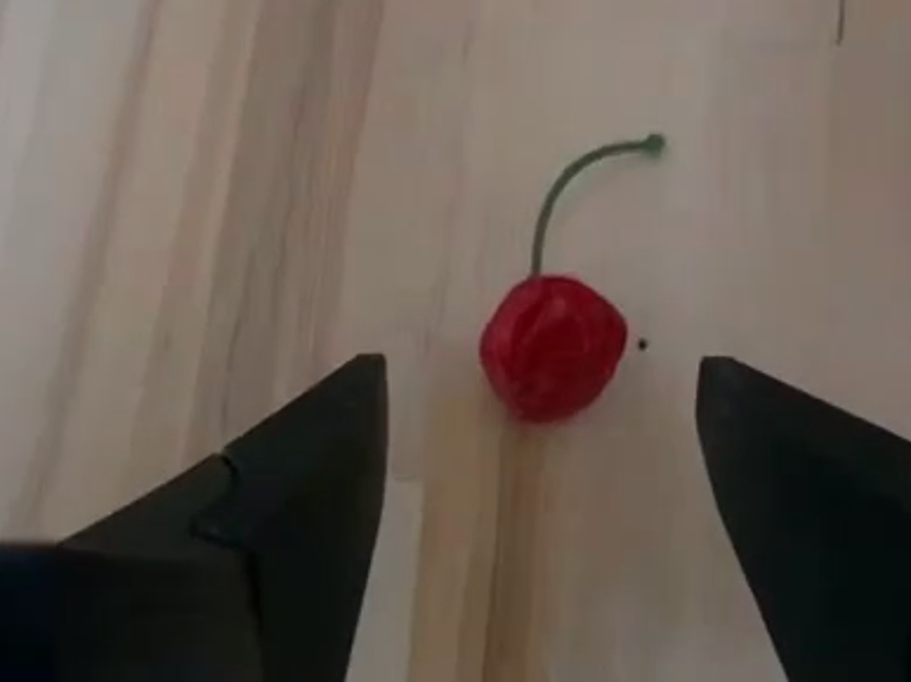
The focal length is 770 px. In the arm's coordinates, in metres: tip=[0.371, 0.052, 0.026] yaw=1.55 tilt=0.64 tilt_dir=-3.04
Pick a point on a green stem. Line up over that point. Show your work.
Green stem: pixel (645, 147)
Going straight down, the gripper lands at: (547, 414)
Offset right in the image ≈ 0.021 m
Offset up in the image ≈ 0.052 m
Image right, in the arm's axes = (cos(yaw), sin(yaw)) = (cos(1.55), sin(1.55)) = (0.021, 1.000)
Image up, in the arm's axes = (-sin(yaw), cos(yaw)) = (-1.000, 0.021)
Move = offset right × image right + offset up × image up = 0.021 × (0.021, 1.000) + 0.052 × (-1.000, 0.021) = (-0.052, 0.022) m
New position = tip + move = (0.371, 0.052) + (-0.052, 0.022) = (0.319, 0.074) m
Distance to move = √((-0.052)² + 0.022²) = 0.056 m
Already lined up (within 0.02 m)? 0.056 ≥ 0.02, so no
